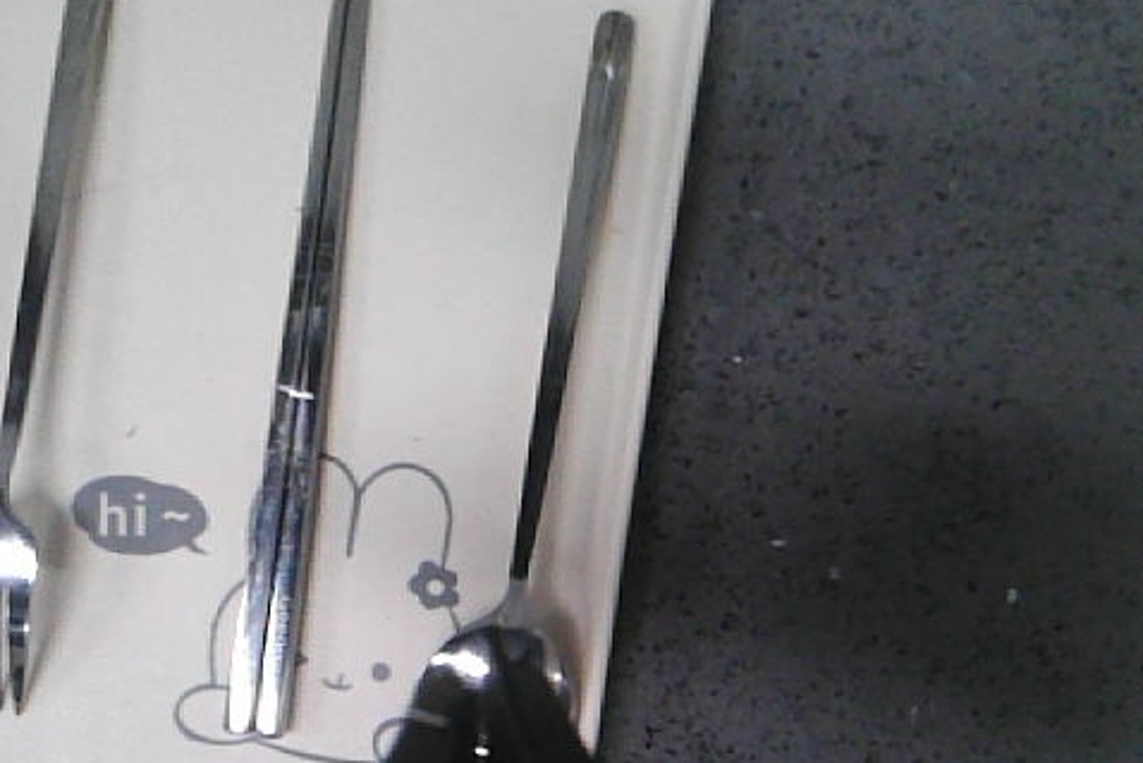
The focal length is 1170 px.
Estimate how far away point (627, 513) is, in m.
0.262
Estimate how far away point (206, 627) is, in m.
0.277
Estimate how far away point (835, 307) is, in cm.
27.2
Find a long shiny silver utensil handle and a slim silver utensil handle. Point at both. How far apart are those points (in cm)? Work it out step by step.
Long shiny silver utensil handle: pixel (261, 687), depth ≈ 27.5 cm
Slim silver utensil handle: pixel (618, 29), depth ≈ 27.3 cm
Offset in the image plane ≈ 17.4 cm
Depth offset = 27.5 - 27.3 = 0.2 cm
Distance = sqrt(offset in the image plane^2 + depth offset^2) = sqrt(17.4^2 + 0.2^2) = 17.4 cm
